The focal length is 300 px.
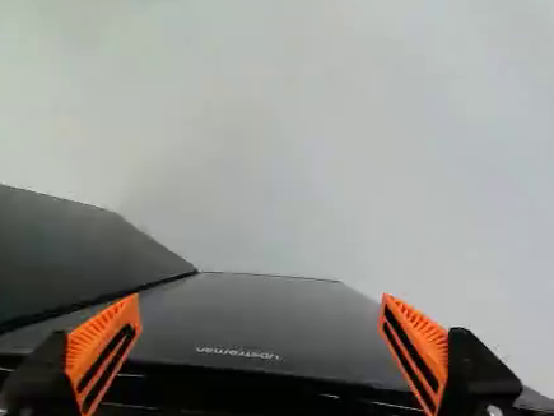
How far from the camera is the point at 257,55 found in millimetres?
1096

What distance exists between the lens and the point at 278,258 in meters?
1.00

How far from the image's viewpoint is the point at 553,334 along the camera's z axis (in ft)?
3.12

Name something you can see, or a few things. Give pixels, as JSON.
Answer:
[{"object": "black fridge door", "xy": [282, 317]}]

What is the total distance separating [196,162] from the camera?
3.442ft

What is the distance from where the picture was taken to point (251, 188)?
3.379 feet

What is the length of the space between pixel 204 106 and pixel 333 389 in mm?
1037

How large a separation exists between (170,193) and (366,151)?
675 millimetres

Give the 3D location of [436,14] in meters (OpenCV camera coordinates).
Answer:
(0.531, -0.642, 1.106)

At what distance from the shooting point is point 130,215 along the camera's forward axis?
3.382 ft

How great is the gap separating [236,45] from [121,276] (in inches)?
35.44

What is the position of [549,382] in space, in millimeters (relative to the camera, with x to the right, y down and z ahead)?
(843, 538, 929)

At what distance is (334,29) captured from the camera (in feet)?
3.62

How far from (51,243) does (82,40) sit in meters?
0.98

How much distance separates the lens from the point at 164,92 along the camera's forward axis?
3.564 feet
